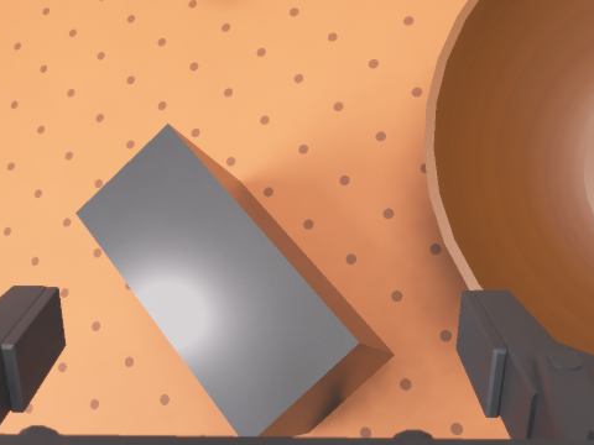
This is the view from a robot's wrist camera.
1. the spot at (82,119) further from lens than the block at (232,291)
yes
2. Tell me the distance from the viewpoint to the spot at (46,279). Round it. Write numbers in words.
twenty-nine centimetres
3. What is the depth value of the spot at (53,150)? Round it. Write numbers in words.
thirty centimetres
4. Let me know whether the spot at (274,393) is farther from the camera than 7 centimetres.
yes
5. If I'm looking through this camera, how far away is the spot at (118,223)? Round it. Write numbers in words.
twenty-one centimetres
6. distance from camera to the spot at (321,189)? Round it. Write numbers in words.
twenty-six centimetres
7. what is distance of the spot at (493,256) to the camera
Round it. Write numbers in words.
twenty-one centimetres
